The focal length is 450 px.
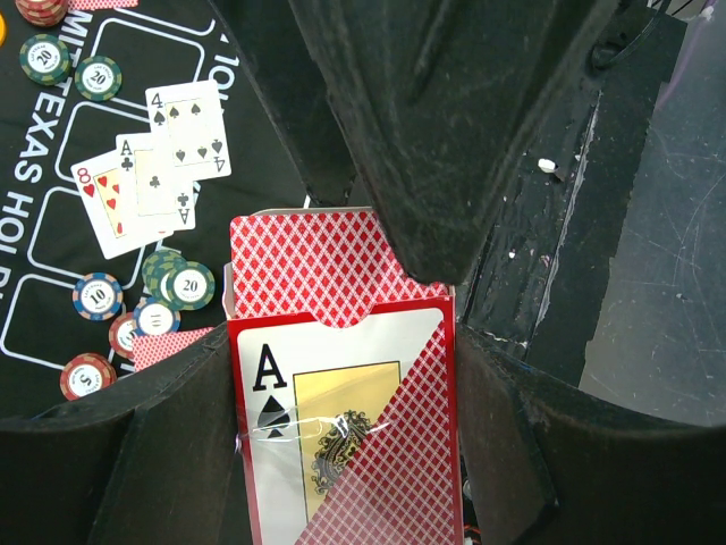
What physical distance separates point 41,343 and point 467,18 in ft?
1.416

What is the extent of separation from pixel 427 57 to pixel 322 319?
0.077m

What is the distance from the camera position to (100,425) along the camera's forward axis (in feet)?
0.211

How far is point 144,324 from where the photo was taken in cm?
37.7

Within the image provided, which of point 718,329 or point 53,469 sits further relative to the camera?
point 718,329

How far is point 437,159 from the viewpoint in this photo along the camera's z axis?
7.5 centimetres

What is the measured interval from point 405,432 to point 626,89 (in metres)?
0.444

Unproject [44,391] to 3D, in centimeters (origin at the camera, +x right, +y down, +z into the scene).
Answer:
(-26.5, 9.8, 37.5)

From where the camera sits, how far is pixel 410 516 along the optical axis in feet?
0.433

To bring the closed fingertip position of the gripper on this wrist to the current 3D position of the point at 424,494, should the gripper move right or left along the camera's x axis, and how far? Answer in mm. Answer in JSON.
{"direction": "right", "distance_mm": 23}

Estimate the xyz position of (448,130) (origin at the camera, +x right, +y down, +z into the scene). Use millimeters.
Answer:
(16, -24, 74)

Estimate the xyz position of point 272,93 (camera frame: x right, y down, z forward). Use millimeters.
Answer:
(-26, -59, 143)

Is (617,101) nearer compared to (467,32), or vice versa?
(467,32)

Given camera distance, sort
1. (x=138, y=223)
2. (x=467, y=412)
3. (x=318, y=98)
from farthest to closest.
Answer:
(x=138, y=223) > (x=318, y=98) > (x=467, y=412)

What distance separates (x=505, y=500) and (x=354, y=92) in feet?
0.282

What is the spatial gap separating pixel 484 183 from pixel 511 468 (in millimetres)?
57

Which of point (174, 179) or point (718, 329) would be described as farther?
point (718, 329)

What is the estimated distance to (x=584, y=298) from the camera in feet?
1.352

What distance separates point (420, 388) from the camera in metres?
0.130

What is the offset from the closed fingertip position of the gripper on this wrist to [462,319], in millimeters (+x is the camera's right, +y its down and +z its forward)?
(101, 22, 260)

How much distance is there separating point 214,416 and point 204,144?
332 millimetres

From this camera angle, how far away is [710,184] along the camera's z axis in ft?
1.393

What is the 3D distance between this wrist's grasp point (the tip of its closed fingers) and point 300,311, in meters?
0.028

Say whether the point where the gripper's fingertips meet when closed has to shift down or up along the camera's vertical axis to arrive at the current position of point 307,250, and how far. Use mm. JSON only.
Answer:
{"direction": "up", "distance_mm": 25}

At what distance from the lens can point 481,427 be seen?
11.2cm

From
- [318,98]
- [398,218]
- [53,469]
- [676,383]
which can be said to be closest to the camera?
[53,469]

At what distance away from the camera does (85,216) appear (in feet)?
1.255
